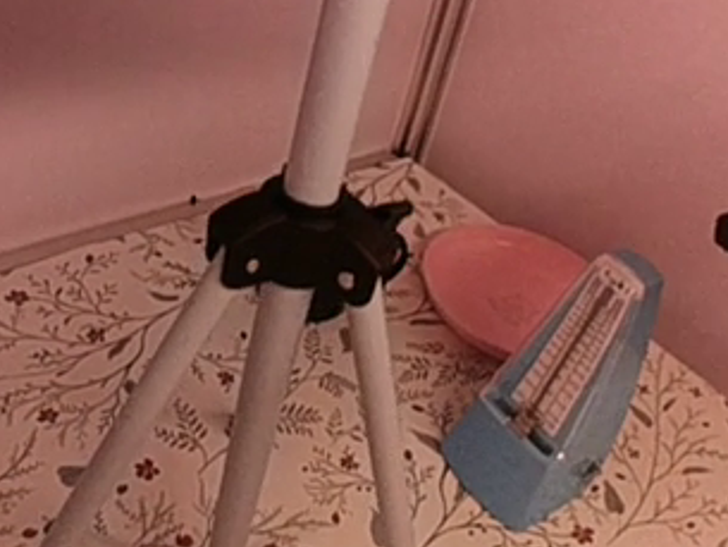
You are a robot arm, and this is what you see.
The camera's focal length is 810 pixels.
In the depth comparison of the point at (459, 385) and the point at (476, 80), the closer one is the point at (459, 385).
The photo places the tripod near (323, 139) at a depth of 250 mm.
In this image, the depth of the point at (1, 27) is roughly 542 mm.
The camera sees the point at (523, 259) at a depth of 811 mm.
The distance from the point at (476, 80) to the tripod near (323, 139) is 699 mm.
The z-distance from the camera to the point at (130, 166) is 713 mm.
